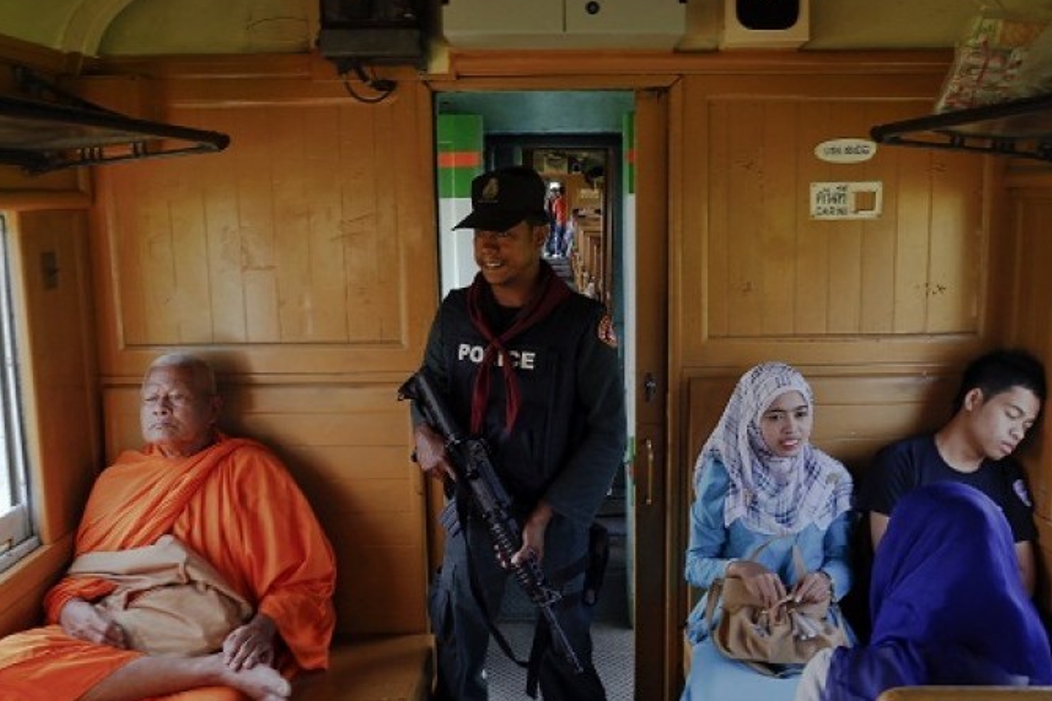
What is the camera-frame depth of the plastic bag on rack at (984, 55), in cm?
240.8
